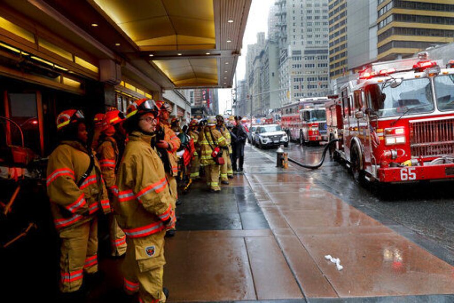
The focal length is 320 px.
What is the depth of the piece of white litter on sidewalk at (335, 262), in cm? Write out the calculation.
Opposite edges: (325, 254), (342, 269)
Physical span ≈ 27.4 cm
Span in pixels = √((342 − 325)² + (269 − 254)²) = 23 px
Distance from the camera = focal length × physical span / span in pixels = 320 × 27.4 / 23 = 381.2 cm
